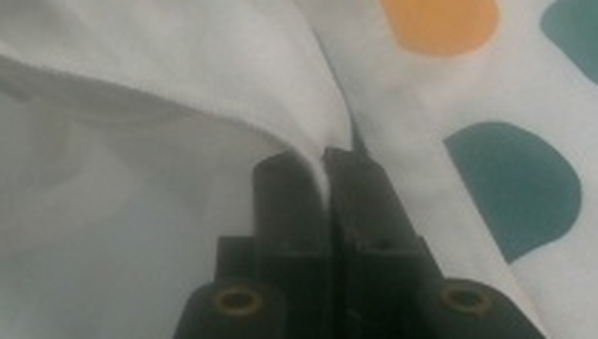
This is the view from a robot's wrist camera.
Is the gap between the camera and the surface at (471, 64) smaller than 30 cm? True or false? true
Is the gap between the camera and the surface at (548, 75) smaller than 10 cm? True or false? false
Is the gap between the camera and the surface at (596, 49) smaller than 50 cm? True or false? true
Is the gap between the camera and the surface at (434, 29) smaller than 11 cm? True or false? false
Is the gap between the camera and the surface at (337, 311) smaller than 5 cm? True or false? false
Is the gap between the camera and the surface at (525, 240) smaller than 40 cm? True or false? true
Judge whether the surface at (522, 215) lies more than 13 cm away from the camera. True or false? true
